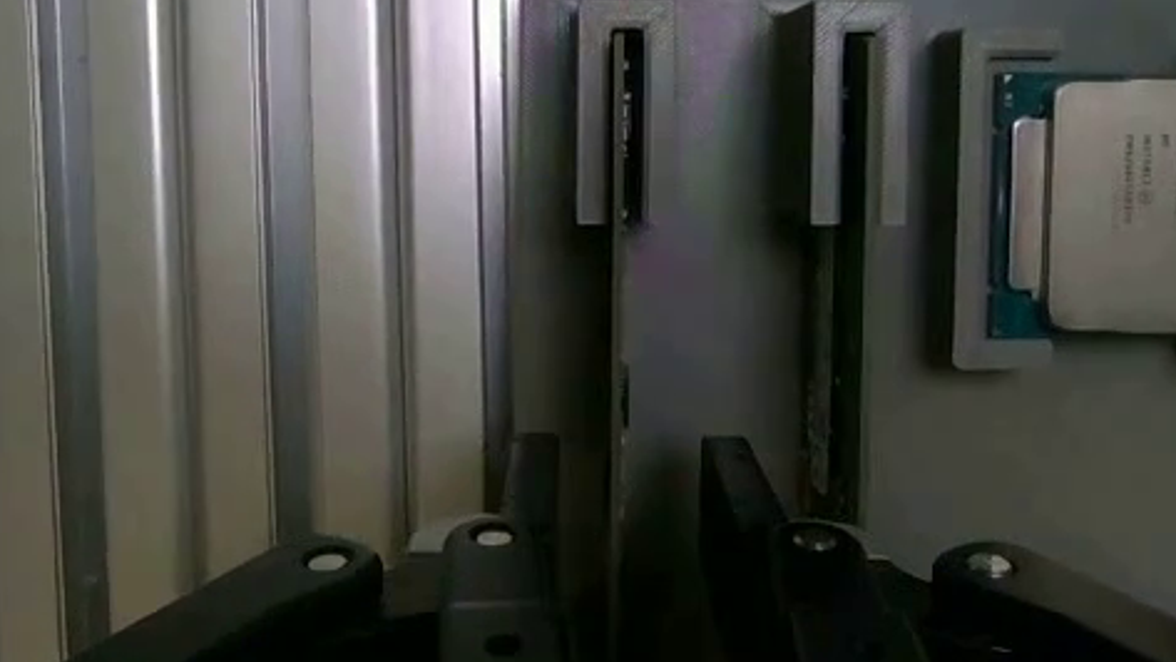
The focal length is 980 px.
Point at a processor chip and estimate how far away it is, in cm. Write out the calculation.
Position in the image: (1159, 160)
Edge pixels: (1153, 331), (1163, 79)
Size in pixels = sqrt((1163 - 1153)^2 + (331 - 79)^2) = 252 px
Real size ≈ 4.2 cm
Distance from the camera = focal length * real size / size in pixels = 980 * 4.2 / 252 = 16.3 cm
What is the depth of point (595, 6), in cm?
15.5
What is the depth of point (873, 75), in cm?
14.9
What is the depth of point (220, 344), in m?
0.182
